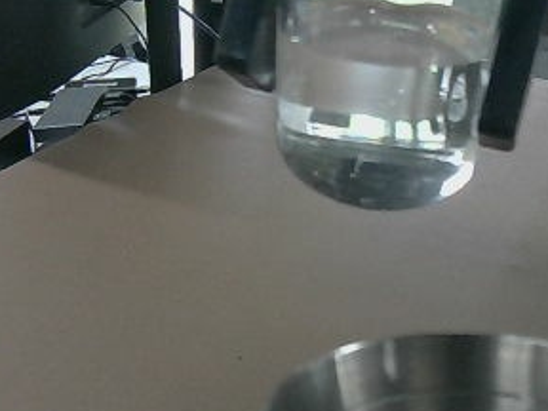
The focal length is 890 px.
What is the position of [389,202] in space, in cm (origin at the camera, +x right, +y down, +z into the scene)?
(2.5, -0.1, 18.8)

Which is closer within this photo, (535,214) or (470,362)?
(470,362)

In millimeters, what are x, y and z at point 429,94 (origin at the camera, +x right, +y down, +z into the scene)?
(31, -22, 175)

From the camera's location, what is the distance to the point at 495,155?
3.211 feet

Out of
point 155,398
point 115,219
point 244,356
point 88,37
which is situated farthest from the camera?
point 88,37

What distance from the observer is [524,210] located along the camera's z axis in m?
0.85

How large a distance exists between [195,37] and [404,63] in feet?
3.82

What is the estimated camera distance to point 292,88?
0.19m

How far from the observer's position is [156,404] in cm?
57.8

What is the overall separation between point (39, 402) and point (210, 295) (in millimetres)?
164

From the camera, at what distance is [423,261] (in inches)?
29.71

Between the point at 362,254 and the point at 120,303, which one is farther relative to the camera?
the point at 362,254

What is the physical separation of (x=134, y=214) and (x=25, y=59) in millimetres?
239

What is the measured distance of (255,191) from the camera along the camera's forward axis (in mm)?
871

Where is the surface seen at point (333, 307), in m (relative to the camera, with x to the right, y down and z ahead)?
(0.046, 0.079, 0.686)

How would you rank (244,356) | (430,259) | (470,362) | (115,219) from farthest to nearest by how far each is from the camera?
1. (115,219)
2. (430,259)
3. (244,356)
4. (470,362)

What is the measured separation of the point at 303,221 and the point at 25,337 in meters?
0.28

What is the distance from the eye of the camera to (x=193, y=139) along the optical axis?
98.0 cm

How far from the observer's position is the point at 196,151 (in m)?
0.95

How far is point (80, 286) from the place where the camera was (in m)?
0.70

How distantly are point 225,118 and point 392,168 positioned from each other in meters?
0.87

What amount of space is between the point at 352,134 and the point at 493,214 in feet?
2.25
